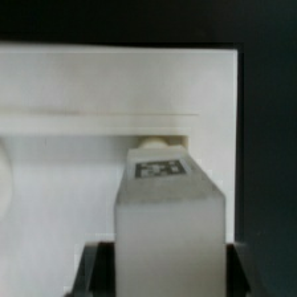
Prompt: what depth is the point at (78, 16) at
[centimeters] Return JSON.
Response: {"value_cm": 13.9}

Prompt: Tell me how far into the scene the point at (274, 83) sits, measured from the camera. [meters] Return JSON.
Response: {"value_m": 0.143}

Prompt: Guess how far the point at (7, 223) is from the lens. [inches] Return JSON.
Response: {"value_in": 5.8}

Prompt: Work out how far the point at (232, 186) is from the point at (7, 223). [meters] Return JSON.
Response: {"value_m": 0.151}

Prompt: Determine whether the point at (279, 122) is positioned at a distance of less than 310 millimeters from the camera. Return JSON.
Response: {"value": true}

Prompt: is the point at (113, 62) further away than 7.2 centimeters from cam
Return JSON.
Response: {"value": true}

